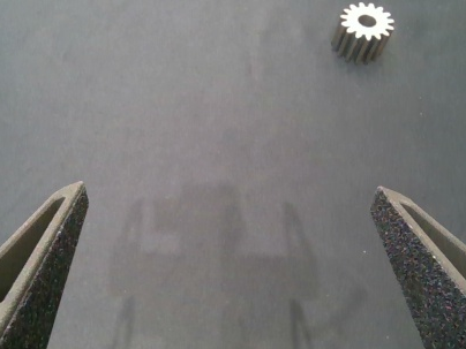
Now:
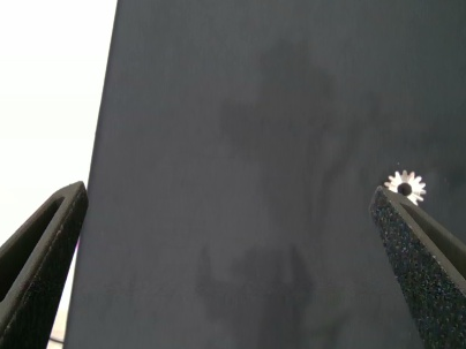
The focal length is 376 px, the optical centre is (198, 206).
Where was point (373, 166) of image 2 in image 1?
[318, 22]
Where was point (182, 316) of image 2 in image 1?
hidden
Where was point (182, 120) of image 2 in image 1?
out of view
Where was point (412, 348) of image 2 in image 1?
hidden
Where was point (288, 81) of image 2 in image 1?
out of view
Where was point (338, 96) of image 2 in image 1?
out of view
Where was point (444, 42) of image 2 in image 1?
out of view
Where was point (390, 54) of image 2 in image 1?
out of view
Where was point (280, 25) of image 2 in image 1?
out of view
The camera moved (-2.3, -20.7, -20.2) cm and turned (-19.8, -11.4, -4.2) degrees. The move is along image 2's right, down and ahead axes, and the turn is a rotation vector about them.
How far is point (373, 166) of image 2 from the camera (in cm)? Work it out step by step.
Match in image 1: (318, 22)
Lens distortion: small
Corrected for the turn = (318, 22) rotated by (19.8, 11.4, 4.2) degrees = (488, -202)
Disparity in y = -202 − 166 = -368 px
Pixels from centre = -202 − 206 = -408 px
Depth = (focal length × move down − pixels from centre × move ahead) / disparity = (376 × (-20.7) − (-408) × (-20.2)) / (-368) = (-7783.2 − 8241.6) / (-368) = -16024.8 / (-368) = 43.5 cm
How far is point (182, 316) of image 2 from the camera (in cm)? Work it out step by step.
Match in image 1: hidden, so can't triangulate
Depth ≈ 46.1 cm
